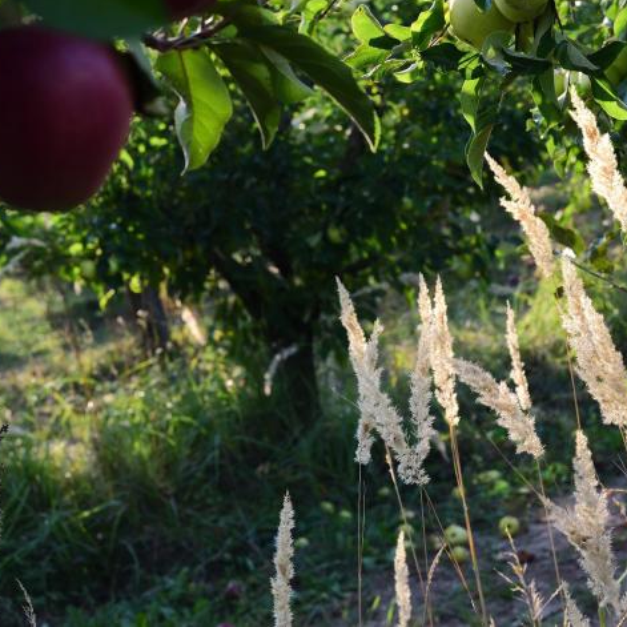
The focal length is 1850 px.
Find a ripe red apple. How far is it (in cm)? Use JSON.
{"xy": [44, 115], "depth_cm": 80.5}
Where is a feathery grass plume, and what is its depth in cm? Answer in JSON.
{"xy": [374, 397], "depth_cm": 148.7}
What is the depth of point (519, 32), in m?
1.388
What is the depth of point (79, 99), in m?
0.809
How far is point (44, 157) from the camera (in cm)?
81.4
